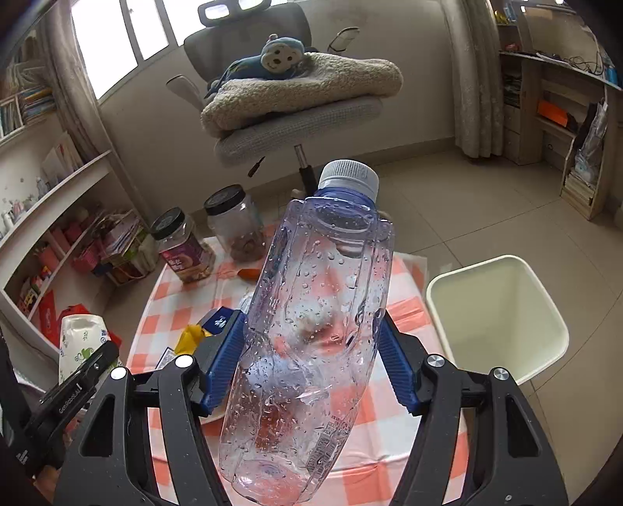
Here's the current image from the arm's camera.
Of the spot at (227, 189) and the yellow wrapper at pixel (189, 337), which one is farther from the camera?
spot at (227, 189)
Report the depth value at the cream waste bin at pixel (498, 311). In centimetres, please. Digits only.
40.7
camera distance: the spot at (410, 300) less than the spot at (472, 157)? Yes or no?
yes
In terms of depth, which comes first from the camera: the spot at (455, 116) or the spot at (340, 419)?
spot at (340, 419)
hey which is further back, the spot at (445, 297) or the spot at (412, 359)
spot at (445, 297)
